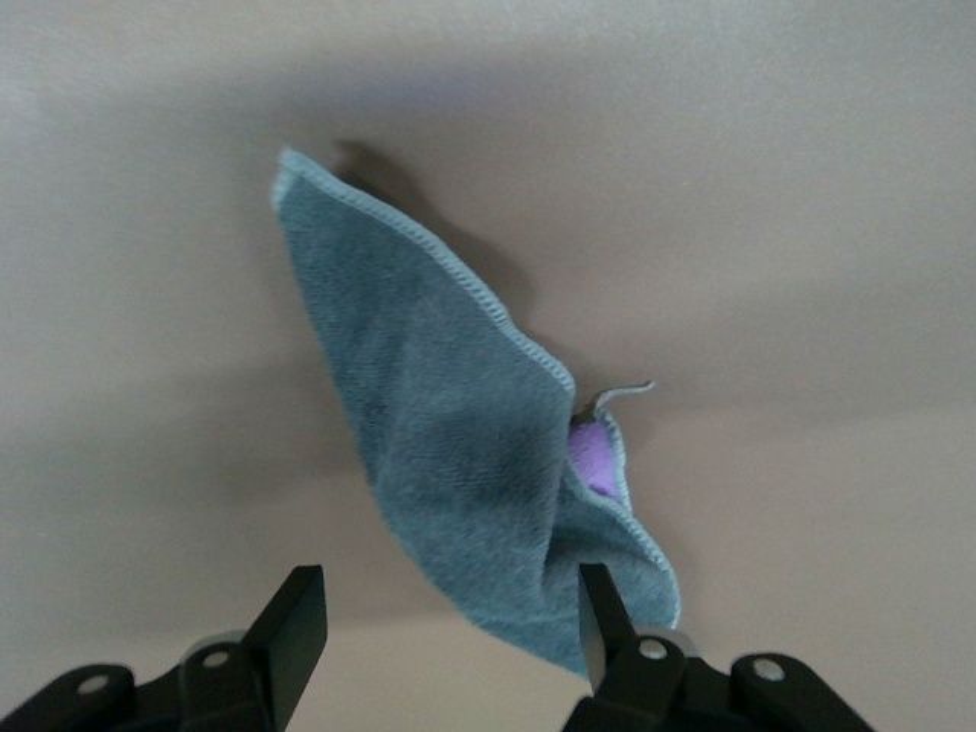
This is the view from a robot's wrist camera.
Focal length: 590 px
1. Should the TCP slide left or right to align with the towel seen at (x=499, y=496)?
right
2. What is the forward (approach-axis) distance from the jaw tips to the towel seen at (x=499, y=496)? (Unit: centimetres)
4.9 centimetres
